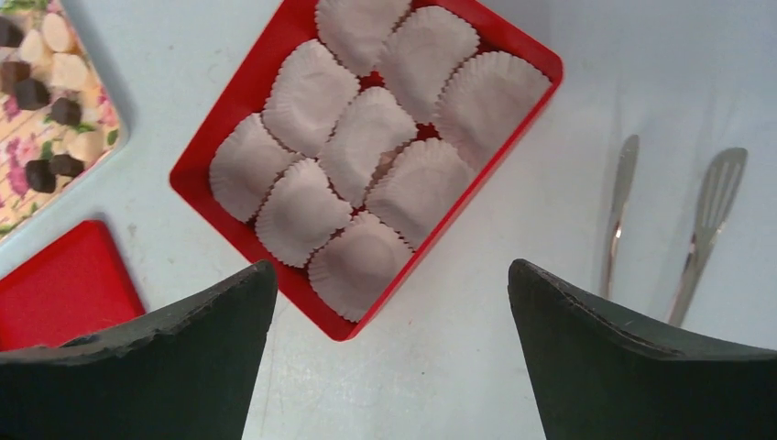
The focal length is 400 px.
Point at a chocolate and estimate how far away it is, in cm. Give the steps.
Pixel: (41, 179)
Endpoints: (40, 159), (40, 192)
Apparent size = 192 − 159 = 33 px
Actual size ≈ 3.4 cm
Distance = focal length × actual size / apparent size = 400 × 3.4 / 33 = 41.2 cm
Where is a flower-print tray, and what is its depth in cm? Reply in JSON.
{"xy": [36, 139], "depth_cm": 42.5}
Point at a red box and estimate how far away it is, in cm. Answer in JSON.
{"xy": [290, 29], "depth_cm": 31.8}
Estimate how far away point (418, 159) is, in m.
0.313
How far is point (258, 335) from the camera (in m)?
0.132
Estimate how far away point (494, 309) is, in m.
0.319
